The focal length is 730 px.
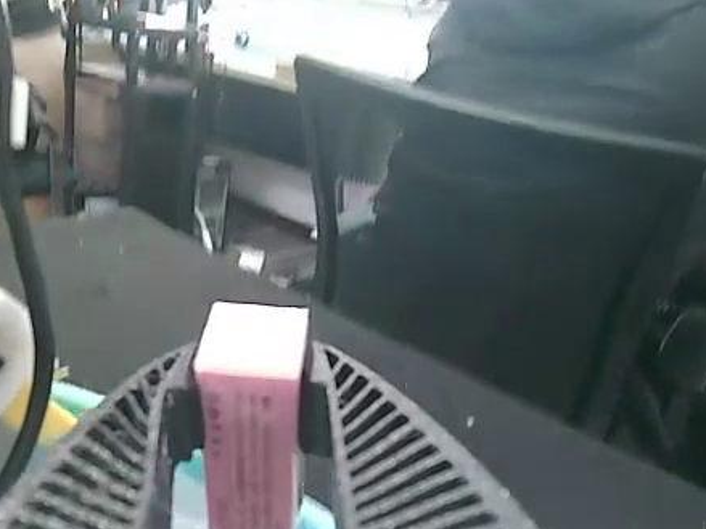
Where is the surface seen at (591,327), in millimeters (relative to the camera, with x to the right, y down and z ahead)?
(210, 55, 672)

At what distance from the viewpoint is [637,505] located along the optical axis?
407 millimetres

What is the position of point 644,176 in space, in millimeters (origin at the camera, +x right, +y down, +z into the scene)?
(228, -70, 597)

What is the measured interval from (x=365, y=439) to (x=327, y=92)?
0.664m

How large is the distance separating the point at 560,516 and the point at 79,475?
1.133ft

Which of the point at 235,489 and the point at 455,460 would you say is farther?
the point at 235,489

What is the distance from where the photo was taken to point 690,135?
0.603 metres

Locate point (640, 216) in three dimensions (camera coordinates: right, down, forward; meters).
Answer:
(0.233, -0.040, 0.616)

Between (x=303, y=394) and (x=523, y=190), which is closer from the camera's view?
(x=303, y=394)

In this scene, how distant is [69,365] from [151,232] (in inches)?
9.45

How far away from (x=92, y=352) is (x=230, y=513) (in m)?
0.366

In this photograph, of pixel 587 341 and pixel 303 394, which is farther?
pixel 587 341

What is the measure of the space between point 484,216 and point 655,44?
0.195 meters

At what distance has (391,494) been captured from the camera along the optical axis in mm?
93

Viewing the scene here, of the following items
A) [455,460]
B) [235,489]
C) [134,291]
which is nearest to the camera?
[455,460]

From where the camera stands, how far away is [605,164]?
606 mm

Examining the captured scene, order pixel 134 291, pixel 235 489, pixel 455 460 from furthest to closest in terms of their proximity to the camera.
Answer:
pixel 134 291, pixel 235 489, pixel 455 460

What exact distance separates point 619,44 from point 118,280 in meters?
0.460

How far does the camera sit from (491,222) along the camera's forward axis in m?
0.673

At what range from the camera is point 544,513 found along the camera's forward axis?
0.391 m

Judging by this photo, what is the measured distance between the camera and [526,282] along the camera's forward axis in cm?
68.2

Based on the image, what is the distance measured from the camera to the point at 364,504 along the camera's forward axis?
92 millimetres

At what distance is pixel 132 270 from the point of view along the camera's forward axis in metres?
0.591
